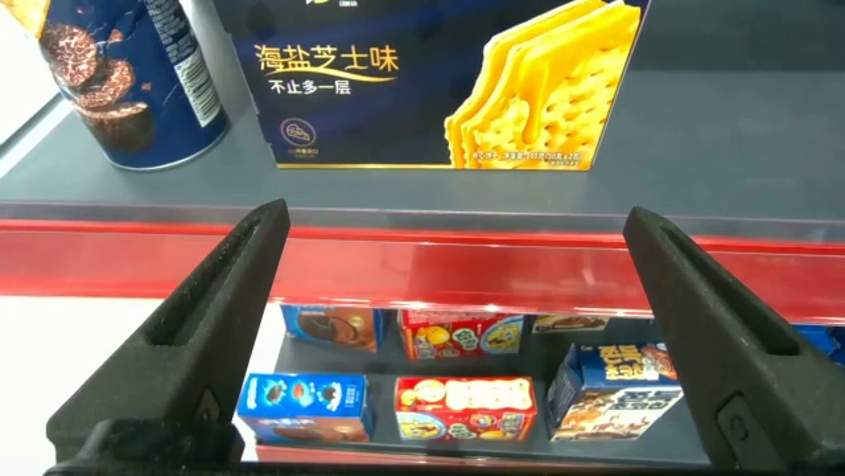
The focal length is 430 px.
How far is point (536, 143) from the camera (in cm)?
20.1
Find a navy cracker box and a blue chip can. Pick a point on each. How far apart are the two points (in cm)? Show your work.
Navy cracker box: at (409, 83), depth ≈ 18.0 cm
Blue chip can: at (122, 50), depth ≈ 17.9 cm
Difference in the image plane ≈ 12.1 cm
Depth difference = 18.0 − 17.9 = 0.1 cm
Distance = √(difference in the image plane² + depth difference²) = √(12.1² + 0.1²) = 12.1 cm
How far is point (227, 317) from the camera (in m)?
0.09
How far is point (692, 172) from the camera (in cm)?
21.4
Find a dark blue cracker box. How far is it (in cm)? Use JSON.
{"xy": [297, 407], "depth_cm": 45.7}
